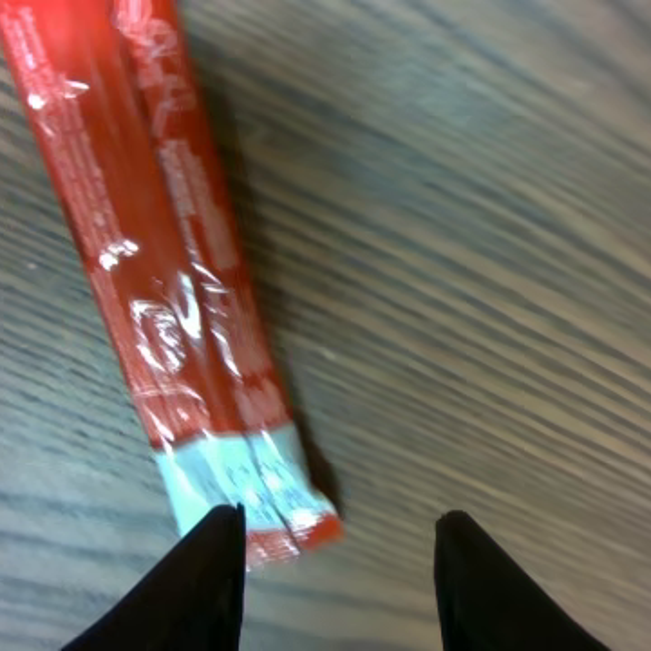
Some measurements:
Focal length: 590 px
For the tool tip to get to the orange pack at (94, 51), move it 4.2 cm left, 7.2 cm up and 3.5 cm forward.
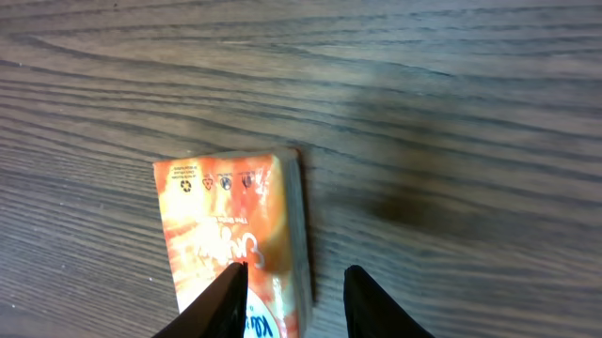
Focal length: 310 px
For the tool tip to get to the orange pack at (230, 201), move it 2.3 cm left, 1.7 cm up and 1.9 cm forward.
